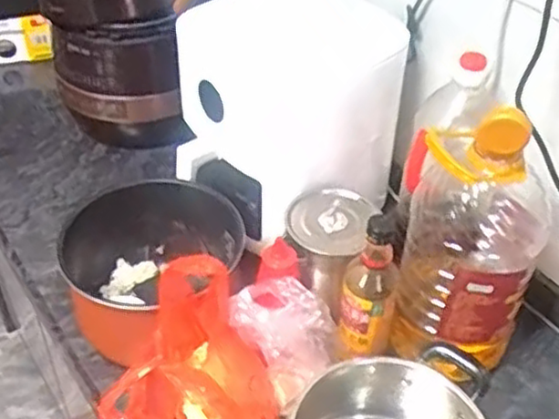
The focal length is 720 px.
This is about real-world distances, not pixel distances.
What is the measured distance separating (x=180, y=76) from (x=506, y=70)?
17.47 inches

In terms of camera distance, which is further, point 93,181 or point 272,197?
point 93,181

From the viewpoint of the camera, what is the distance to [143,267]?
1.08m

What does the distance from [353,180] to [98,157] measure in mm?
531

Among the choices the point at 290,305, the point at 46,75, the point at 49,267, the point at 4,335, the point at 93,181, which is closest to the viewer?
the point at 290,305

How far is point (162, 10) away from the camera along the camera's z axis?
1.23 metres

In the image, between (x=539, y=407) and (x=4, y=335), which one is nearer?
(x=539, y=407)

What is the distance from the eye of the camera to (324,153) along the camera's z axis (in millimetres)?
999

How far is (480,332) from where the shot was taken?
86.8 cm

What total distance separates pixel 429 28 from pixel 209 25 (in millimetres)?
311

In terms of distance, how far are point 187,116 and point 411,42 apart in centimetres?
33.8

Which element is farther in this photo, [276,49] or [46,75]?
[46,75]

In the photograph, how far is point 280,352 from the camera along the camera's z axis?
32.02 inches

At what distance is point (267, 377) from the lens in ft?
2.79

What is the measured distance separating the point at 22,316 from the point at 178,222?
1271mm

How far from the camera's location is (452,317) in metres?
0.85

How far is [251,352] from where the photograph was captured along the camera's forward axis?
33.20 inches

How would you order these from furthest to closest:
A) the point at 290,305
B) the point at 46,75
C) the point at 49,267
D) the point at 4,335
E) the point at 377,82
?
the point at 4,335, the point at 46,75, the point at 49,267, the point at 377,82, the point at 290,305

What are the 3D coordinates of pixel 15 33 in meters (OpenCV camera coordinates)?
(-0.602, -0.402, 1.621)

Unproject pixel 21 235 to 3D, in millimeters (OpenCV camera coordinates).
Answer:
(-438, 44, 1208)

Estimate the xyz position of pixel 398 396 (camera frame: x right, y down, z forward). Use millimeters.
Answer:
(141, 221, 857)

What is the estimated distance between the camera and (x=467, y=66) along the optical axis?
2.911 feet

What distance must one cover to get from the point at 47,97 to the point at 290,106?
0.67 metres
